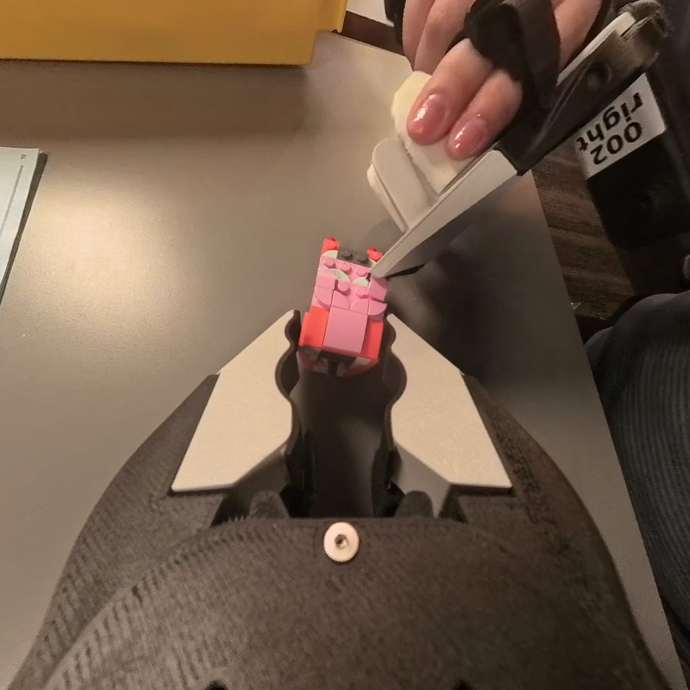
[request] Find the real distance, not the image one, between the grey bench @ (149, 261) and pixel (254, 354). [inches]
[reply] 4.1 inches
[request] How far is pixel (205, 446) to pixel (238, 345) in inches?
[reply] 3.5 inches
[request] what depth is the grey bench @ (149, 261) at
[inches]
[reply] 6.2 inches
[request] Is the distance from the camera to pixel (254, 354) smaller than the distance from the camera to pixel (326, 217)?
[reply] Yes
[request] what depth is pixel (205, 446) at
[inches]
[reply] 2.8 inches
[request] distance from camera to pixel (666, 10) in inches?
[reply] 5.6 inches
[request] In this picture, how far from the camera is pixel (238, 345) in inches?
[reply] 6.0 inches
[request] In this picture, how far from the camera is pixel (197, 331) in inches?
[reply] 5.9 inches
